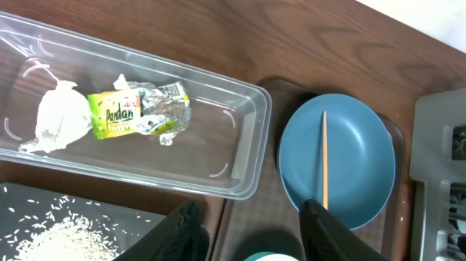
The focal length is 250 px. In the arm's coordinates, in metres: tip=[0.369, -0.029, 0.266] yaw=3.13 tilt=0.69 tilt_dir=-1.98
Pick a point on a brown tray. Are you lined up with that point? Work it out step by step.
Brown tray: at (258, 228)
Going straight down, the gripper lands at: (187, 179)
Error right in the image ~ 0.105 m
Error up in the image ~ -0.072 m
Image right, in the arm's axes = (cos(yaw), sin(yaw)) = (cos(3.13), sin(3.13)) = (-1.000, 0.012)
Image up, in the arm's axes = (-sin(yaw), cos(yaw)) = (-0.012, -1.000)
Move = error right * image right + error up * image up = 0.105 * (-1.000, 0.012) + (-0.072) * (-0.012, -1.000) = (-0.104, 0.073) m
Goal = tip + move = (0.369, -0.029) + (-0.104, 0.073) = (0.265, 0.044) m
Distance to move = sqrt((-0.104)**2 + 0.073**2) = 0.127 m
Lined up (within 0.02 m)? 0.127 >= 0.02, so no
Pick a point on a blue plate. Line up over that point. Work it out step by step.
Blue plate: at (361, 153)
Going straight down, the gripper lands at: (187, 179)
Error right in the image ~ 0.285 m
Error up in the image ~ 0.042 m
Image right, in the arm's axes = (cos(yaw), sin(yaw)) = (cos(3.13), sin(3.13)) = (-1.000, 0.012)
Image up, in the arm's axes = (-sin(yaw), cos(yaw)) = (-0.012, -1.000)
Move = error right * image right + error up * image up = 0.285 * (-1.000, 0.012) + 0.042 * (-0.012, -1.000) = (-0.286, -0.039) m
Goal = tip + move = (0.369, -0.029) + (-0.286, -0.039) = (0.083, -0.068) m
Distance to move = sqrt((-0.286)**2 + (-0.039)**2) = 0.289 m
Lined up to begin with (within 0.02 m)? 0.289 >= 0.02, so no
